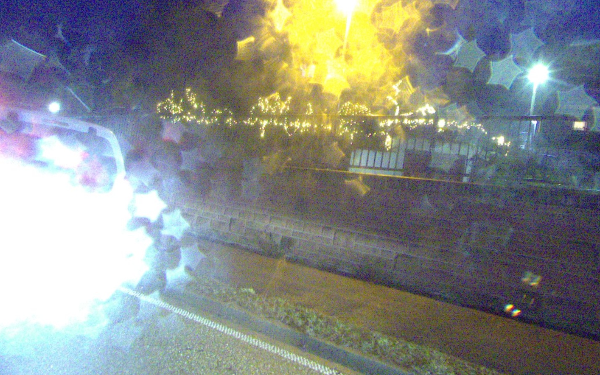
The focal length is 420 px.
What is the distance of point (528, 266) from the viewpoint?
5789 mm

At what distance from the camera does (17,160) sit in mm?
3487

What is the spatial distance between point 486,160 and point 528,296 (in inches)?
581

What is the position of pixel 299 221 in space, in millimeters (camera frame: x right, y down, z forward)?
(-1, 600, 7755)

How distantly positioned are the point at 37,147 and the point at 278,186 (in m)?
4.82

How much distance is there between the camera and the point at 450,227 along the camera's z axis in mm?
6365

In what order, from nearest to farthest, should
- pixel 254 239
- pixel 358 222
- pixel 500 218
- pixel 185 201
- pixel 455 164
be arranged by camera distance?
pixel 500 218 → pixel 358 222 → pixel 254 239 → pixel 185 201 → pixel 455 164

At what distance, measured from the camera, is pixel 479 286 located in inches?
239

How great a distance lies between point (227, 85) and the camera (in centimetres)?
2189

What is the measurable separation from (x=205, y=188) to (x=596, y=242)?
6.96 meters

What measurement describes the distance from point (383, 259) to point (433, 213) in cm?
109

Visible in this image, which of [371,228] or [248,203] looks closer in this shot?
[371,228]

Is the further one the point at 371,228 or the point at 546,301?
the point at 371,228

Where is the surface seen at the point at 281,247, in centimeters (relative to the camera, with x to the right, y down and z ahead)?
(-35, 109, 785)

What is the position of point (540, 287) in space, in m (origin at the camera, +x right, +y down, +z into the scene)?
(3.25, 1.31, 5.70)

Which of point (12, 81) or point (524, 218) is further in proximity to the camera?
point (524, 218)

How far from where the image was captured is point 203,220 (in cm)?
904

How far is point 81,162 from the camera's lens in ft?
13.3

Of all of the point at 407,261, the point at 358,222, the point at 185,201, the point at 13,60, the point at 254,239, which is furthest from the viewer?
the point at 185,201

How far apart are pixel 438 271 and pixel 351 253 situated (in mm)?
1445

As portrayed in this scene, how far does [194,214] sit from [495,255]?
606 cm

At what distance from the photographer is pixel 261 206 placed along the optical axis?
826 cm

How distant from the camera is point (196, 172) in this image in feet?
30.3
